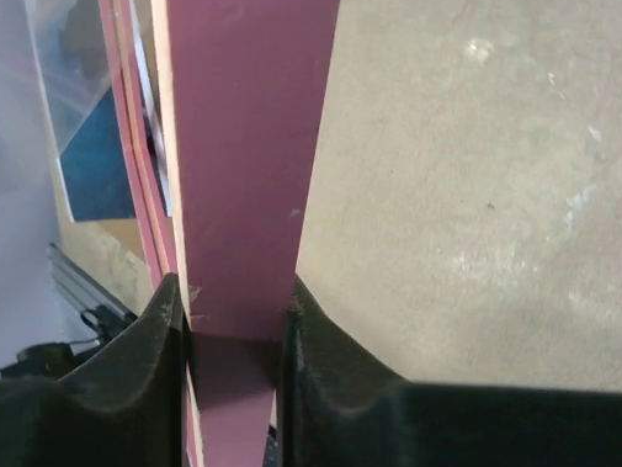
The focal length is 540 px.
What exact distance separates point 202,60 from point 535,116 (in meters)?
0.199

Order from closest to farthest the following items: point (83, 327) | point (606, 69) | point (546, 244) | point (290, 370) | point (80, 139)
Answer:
point (290, 370) < point (606, 69) < point (546, 244) < point (80, 139) < point (83, 327)

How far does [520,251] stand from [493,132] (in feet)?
0.178

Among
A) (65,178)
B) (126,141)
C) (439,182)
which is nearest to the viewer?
(439,182)

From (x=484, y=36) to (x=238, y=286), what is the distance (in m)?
0.190

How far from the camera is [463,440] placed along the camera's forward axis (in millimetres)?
34

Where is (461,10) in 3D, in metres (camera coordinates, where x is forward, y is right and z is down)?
(0.241, 0.064, -0.097)

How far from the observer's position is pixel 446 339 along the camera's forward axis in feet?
0.954

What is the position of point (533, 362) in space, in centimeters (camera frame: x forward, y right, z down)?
(25.8, 10.0, 5.9)

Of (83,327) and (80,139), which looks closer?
(80,139)

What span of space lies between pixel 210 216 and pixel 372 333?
0.259 m

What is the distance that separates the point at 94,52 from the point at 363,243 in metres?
0.364

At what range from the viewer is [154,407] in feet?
0.195

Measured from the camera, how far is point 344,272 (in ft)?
1.094

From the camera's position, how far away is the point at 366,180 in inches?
11.96

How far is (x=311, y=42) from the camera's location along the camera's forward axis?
0.065 meters

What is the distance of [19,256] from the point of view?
2.463ft

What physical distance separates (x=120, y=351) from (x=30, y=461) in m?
0.055

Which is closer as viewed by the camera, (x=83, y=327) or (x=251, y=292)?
(x=251, y=292)

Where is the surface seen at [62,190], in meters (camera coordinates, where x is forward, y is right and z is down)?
(0.691, -0.339, -0.059)

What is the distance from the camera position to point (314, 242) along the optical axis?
0.347 m

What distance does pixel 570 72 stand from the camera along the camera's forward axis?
217 mm

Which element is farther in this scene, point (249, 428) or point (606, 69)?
point (606, 69)
